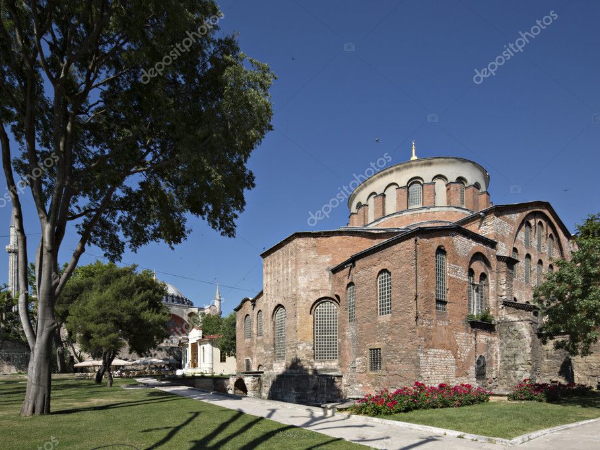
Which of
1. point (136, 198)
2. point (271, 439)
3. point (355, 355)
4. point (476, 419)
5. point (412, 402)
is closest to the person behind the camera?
point (271, 439)

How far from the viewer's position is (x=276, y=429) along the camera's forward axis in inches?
446

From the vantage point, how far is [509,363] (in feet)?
63.9

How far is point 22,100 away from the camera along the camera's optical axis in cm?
1494

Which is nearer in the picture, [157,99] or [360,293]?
[157,99]

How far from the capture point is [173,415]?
14.1m

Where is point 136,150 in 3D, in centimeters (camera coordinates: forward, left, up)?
(1626, 621, 285)

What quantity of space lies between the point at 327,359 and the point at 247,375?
530cm

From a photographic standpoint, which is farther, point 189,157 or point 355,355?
point 355,355

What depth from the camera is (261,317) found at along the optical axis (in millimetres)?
32900

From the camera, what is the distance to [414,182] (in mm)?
32812

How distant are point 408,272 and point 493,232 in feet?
24.5

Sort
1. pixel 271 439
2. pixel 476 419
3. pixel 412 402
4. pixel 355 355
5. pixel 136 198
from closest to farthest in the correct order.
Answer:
pixel 271 439 → pixel 476 419 → pixel 412 402 → pixel 136 198 → pixel 355 355

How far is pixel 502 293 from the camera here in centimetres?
2167

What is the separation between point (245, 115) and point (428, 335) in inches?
468

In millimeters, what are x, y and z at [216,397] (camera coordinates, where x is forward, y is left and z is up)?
(22032, 4327, -8946)

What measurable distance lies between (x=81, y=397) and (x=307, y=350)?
12.0 meters

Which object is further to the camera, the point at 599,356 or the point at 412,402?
the point at 599,356

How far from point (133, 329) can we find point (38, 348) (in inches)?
617

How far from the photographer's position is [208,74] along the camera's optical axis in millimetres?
15928

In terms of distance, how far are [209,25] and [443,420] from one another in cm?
1513

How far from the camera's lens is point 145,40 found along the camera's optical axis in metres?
14.0

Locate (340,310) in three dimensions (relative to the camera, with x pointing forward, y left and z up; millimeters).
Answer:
(25555, -2501, -5190)
